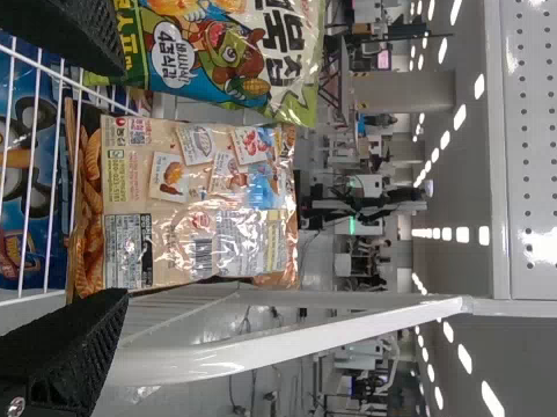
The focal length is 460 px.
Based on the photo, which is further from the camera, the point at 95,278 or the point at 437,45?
the point at 437,45

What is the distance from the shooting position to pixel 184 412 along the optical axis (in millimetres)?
2785

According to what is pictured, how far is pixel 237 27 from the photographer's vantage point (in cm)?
40.8

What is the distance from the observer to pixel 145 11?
0.376m

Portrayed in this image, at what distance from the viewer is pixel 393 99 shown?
19.786 feet

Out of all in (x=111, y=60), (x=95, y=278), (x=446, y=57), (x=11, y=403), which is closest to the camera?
(x=11, y=403)

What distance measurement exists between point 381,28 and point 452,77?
116.0cm

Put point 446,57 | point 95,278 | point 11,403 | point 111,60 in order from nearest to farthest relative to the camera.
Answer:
point 11,403
point 111,60
point 95,278
point 446,57

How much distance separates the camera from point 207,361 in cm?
22.8

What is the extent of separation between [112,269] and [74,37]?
254 millimetres

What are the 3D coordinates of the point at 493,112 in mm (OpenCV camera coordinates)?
(204, -91, 416)

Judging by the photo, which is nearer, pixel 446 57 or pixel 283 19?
pixel 283 19

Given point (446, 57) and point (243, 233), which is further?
point (446, 57)

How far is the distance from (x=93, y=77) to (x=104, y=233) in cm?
13.2

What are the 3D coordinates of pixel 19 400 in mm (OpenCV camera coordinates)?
(-50, 37, 92)

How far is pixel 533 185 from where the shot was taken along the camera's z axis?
16.10 inches

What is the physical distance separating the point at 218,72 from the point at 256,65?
0.036m

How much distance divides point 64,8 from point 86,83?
0.285 metres

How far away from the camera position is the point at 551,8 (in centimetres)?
41.5

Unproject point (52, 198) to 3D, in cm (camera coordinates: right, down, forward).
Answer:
(-21.5, -1.0, 44.8)

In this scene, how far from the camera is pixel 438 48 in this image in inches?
241.90

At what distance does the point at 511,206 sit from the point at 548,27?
0.589 feet

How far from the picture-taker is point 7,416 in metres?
0.089
